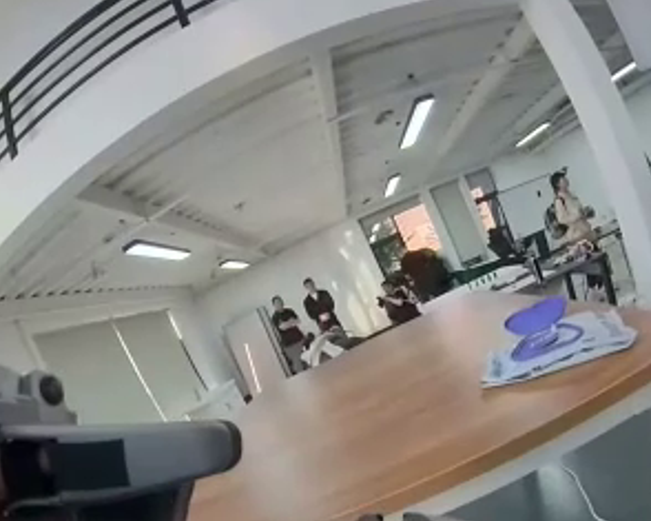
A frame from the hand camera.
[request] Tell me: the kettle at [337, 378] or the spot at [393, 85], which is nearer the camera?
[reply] Not visible.
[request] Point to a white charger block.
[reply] Can't see any white charger block.
